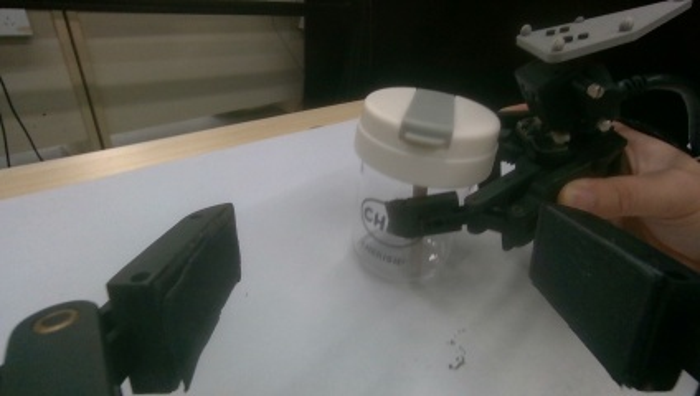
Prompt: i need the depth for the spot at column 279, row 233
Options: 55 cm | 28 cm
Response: 28 cm

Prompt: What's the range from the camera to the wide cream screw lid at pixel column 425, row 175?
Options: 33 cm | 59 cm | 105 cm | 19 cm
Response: 19 cm

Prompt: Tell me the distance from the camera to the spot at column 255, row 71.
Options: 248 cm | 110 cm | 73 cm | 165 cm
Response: 165 cm

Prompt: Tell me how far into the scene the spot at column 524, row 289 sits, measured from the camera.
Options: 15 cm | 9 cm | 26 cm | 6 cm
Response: 26 cm

